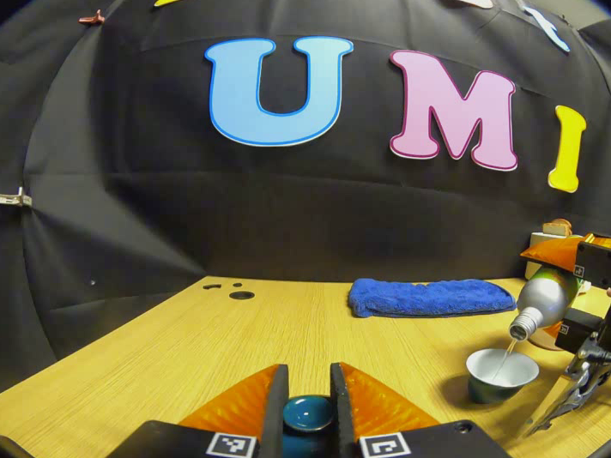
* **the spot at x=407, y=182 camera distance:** 25 inches
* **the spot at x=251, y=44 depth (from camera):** 20 inches
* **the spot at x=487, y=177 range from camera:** 24 inches
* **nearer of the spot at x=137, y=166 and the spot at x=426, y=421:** The spot at x=426, y=421
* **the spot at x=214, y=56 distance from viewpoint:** 20 inches
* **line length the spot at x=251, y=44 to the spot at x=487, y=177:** 28 inches
